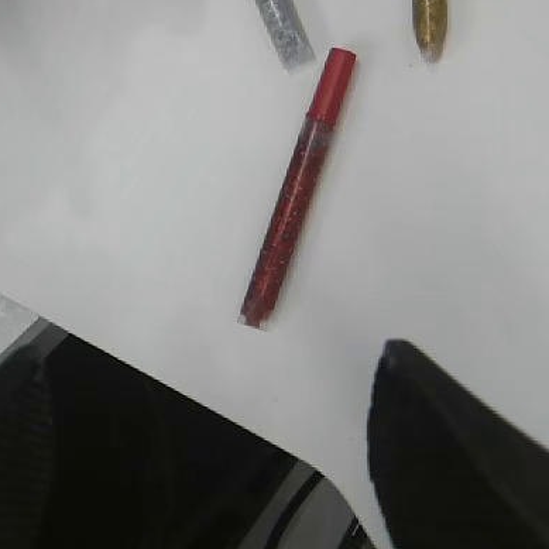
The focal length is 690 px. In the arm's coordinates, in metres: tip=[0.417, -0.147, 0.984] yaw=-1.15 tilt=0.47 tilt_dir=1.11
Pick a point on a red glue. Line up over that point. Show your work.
Red glue: pixel (299, 188)
Going straight down, the gripper lands at: (334, 241)
Gap right in the picture ≈ -0.014 m
Gap up in the picture ≈ 0.024 m
Picture right, in the arm's axes = (cos(yaw), sin(yaw)) = (cos(-1.15), sin(-1.15)) = (0.408, -0.913)
Picture up, in the arm's axes = (-sin(yaw), cos(yaw)) = (0.913, 0.408)
Move = gap right * picture right + gap up * picture up = -0.014 * (0.408, -0.913) + 0.024 * (0.913, 0.408) = (0.016, 0.023) m
Target = tip + move = (0.417, -0.147) + (0.016, 0.023) = (0.433, -0.124) m
Length of the move = sqrt(0.016^2 + 0.023^2) = 0.028 m
Lined up already (within 0.02 m)? 0.028 >= 0.02, so no
